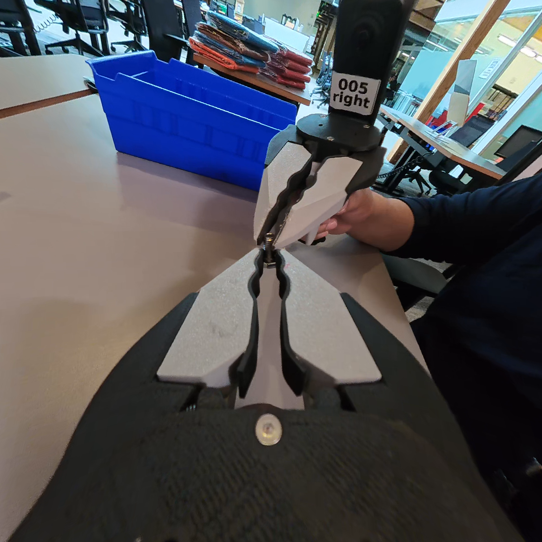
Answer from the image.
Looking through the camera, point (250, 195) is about 37.5 cm away.
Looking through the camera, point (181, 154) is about 34.2 cm away.
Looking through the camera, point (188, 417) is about 5.2 cm away.
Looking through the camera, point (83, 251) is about 21.3 cm away.
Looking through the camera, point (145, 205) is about 28.2 cm away.
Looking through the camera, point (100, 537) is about 3.7 cm away.
